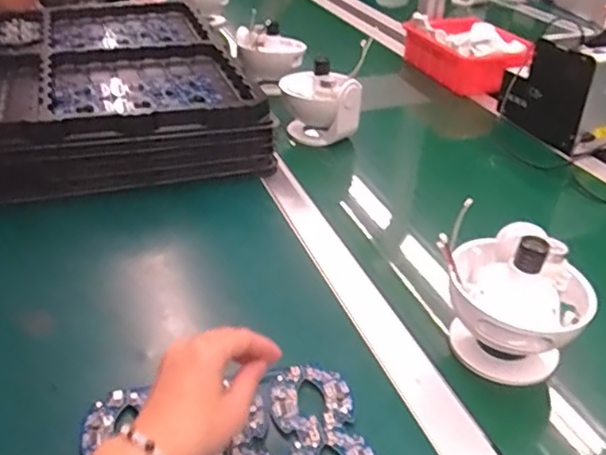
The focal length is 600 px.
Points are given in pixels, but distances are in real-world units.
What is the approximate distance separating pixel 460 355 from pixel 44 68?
68.3 centimetres

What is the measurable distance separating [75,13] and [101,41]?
0.607ft

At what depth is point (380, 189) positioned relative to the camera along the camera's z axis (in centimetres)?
164.5

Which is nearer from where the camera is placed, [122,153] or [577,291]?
[577,291]

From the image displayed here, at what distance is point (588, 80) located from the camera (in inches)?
32.98

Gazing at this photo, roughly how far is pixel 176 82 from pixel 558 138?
567mm

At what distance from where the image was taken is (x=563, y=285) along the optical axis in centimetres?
51.9

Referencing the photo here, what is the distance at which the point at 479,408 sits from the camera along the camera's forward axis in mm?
562

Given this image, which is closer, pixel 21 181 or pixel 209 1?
pixel 21 181

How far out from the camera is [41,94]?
0.760 meters

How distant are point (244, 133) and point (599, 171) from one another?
0.527 m

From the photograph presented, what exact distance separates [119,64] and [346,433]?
72.3 cm

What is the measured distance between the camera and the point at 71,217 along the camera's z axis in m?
0.711

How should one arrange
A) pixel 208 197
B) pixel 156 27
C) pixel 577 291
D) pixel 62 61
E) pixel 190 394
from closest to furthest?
pixel 190 394, pixel 577 291, pixel 208 197, pixel 62 61, pixel 156 27

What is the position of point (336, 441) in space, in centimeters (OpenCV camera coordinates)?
(2.4, 15.7, 44.2)

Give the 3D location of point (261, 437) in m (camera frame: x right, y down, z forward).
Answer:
(-0.031, 0.155, 0.446)

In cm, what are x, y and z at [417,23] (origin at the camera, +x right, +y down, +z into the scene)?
(23.3, -41.7, 123.4)

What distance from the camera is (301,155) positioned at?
3.065 feet

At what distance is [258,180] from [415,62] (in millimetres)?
609

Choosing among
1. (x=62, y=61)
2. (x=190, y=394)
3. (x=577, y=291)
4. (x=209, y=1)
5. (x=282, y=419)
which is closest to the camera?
(x=190, y=394)

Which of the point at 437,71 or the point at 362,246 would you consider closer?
the point at 362,246

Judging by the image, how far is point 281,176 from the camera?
818mm

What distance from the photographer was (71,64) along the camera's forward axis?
0.925 metres
